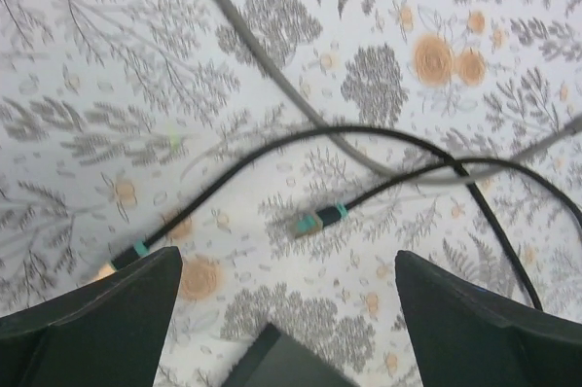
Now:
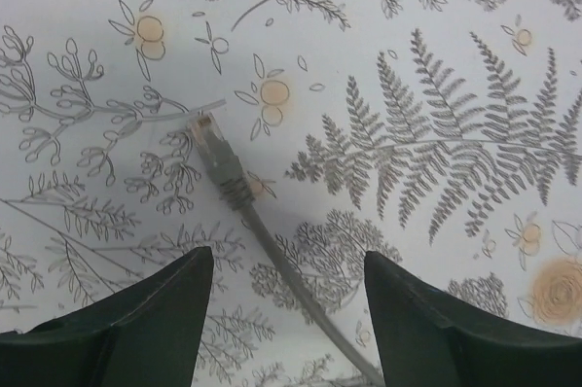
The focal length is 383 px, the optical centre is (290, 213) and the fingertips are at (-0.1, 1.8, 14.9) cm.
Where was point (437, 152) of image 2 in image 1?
out of view
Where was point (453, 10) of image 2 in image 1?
out of view
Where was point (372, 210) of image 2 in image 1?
out of view
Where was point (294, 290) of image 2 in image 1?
[251, 49]
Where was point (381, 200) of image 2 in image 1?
out of view
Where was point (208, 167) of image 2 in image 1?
out of view
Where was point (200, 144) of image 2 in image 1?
out of view
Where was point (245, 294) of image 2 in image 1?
[214, 50]
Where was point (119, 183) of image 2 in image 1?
out of view
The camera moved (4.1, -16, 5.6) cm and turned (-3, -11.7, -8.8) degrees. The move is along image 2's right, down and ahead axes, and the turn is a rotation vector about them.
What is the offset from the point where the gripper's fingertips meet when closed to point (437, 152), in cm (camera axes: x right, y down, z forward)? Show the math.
Same point in image 1: out of view, so can't triangulate
Depth by eye ≈ 18.7 cm
Right of the camera = (x - centre x) · depth / focal length = (437 - 290) · 18.7 / 383 = 7.2 cm
Down from the camera = (y - centre y) · depth / focal length = (152 - 213) · 18.7 / 383 = -3.0 cm
Offset = (right, down, depth) - fingertips = (7.2, -3.0, 18.7) - (-0.1, 1.8, 14.9) = (7.3, -4.8, 3.8) cm
Between the fingers? no
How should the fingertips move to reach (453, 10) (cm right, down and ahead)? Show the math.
Same point in image 1: out of view, so can't triangulate
Depth by eye ≈ 17.5 cm
Right of the camera = (x - centre x) · depth / focal length = (453 - 290) · 17.5 / 383 = 7.4 cm
Down from the camera = (y - centre y) · depth / focal length = (10 - 213) · 17.5 / 383 = -9.3 cm
Offset = (right, down, depth) - fingertips = (7.4, -9.3, 17.5) - (-0.1, 1.8, 14.9) = (7.5, -11.1, 2.6) cm
Between the fingers? no
